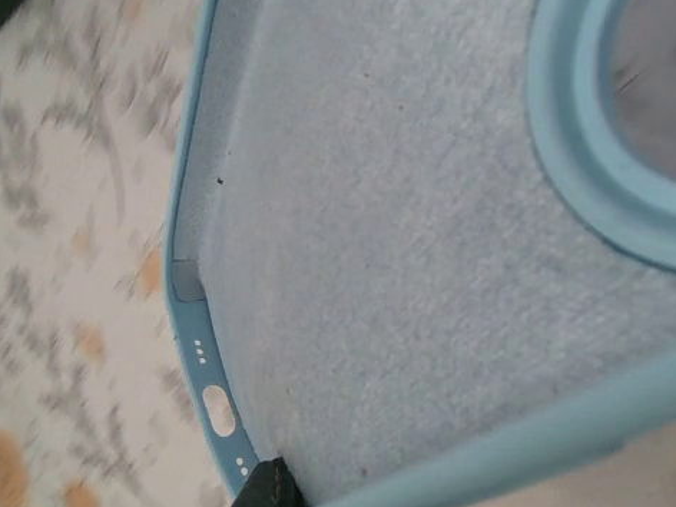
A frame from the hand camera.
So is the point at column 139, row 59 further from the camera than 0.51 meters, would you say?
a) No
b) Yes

a) No

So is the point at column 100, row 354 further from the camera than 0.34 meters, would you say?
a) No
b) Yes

a) No

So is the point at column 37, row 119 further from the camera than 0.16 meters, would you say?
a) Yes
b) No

a) Yes

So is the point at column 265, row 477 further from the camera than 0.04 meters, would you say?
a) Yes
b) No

a) Yes

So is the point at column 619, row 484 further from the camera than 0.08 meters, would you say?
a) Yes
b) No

a) Yes

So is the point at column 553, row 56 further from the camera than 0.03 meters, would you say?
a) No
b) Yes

b) Yes

